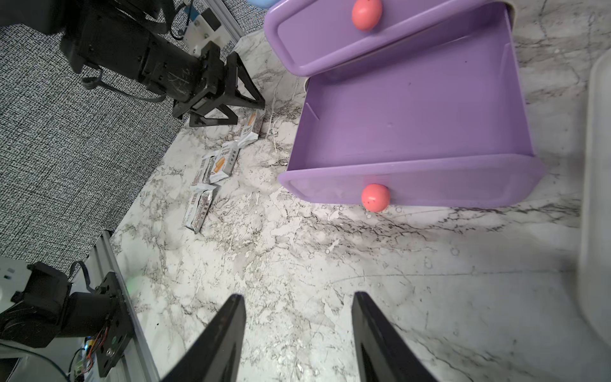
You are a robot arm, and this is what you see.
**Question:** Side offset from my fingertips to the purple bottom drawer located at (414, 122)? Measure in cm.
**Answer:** right 12.5

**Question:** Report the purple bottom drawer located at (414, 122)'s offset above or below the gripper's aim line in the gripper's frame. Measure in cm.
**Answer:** up 4.1

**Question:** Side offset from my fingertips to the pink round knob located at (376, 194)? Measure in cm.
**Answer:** right 6.5

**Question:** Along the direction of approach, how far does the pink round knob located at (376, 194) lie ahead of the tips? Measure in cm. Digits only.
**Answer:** 9.6

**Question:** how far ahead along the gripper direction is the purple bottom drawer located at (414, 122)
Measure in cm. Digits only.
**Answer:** 17.4

